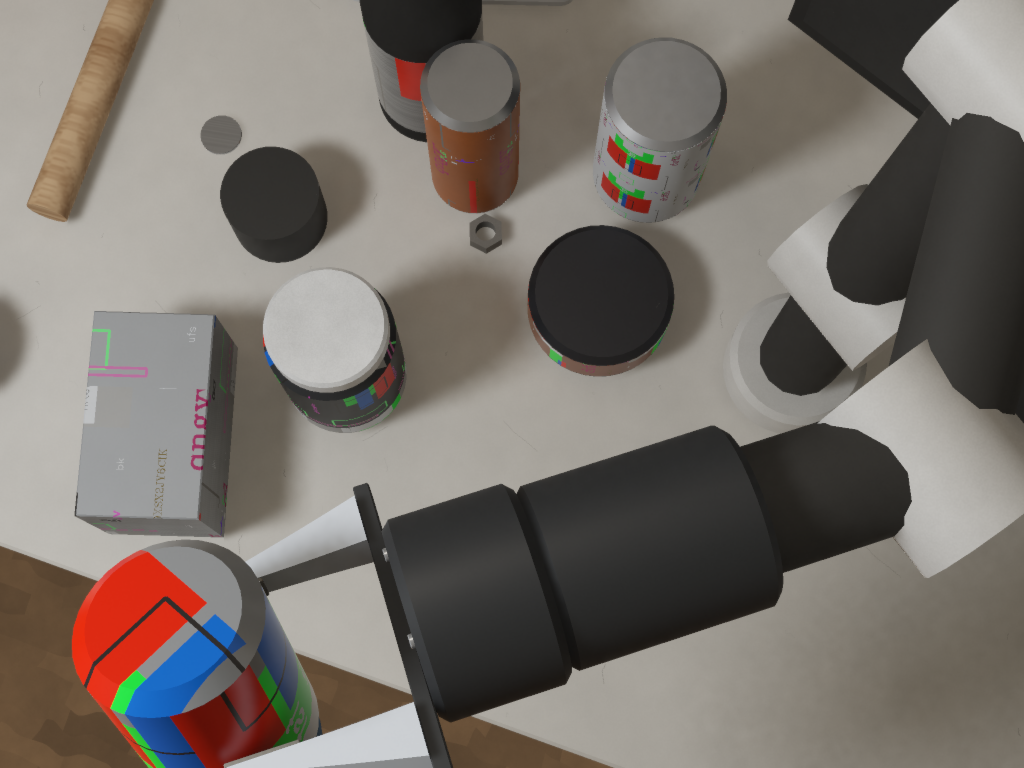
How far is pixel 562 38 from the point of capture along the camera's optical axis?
94.4cm

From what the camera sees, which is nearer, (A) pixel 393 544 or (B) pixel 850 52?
(A) pixel 393 544

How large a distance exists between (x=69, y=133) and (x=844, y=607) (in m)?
0.535

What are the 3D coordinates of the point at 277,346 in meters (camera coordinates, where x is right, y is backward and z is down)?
(-0.122, -0.782, -0.019)

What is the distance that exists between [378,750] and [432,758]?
0.058 ft

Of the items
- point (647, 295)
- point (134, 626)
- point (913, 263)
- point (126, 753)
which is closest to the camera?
point (134, 626)

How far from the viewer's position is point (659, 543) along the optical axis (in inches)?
19.30

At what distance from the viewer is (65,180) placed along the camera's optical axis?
2.943ft

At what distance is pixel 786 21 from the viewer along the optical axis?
0.948m

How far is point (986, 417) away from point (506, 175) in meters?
0.421

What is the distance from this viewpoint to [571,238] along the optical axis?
87.7 cm

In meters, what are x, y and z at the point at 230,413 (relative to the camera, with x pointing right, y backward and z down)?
(-0.164, -0.880, 0.017)

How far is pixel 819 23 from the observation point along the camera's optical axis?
0.835m

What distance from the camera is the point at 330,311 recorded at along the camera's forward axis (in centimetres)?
78.7

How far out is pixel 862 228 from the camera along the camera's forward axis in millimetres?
642

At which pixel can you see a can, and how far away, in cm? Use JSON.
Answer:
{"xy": [472, 124], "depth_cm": 78.8}

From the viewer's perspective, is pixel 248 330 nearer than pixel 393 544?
No

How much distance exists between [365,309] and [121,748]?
1.098 m
